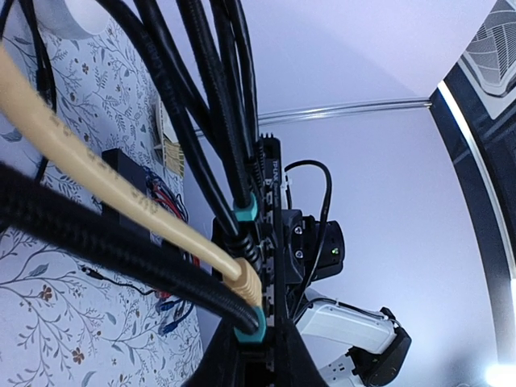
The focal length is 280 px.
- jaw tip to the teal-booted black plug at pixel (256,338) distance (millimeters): 24
